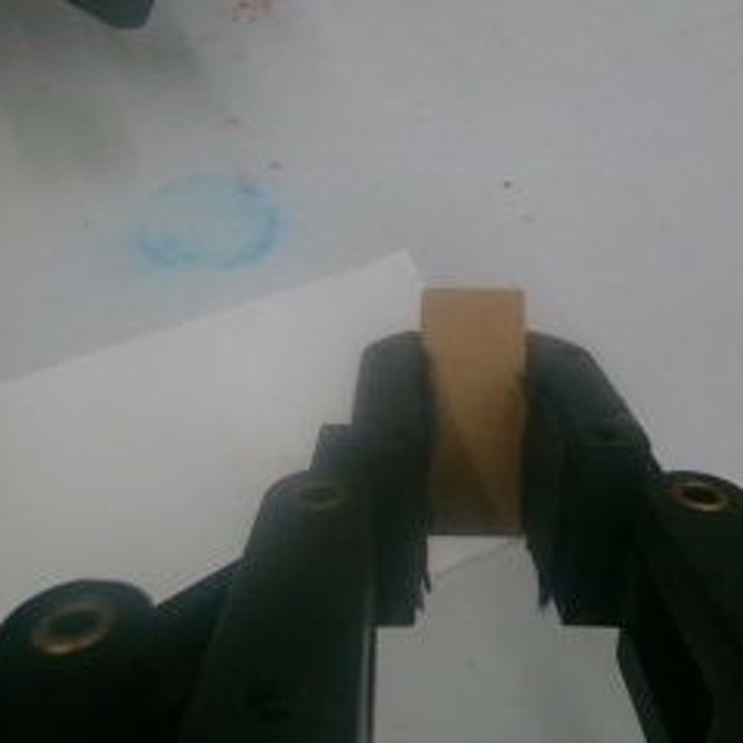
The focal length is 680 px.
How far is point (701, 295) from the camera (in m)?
0.242
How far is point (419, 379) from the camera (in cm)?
9.5
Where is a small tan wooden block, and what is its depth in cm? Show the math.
Location: (475, 391)
Endpoints: (473, 289), (473, 534)
Apparent size = 534 - 289 = 245 px
True size ≈ 3.8 cm
Depth = focal length × true size / apparent size = 680 × 3.8 / 245 = 10.5 cm
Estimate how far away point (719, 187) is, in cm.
27.0
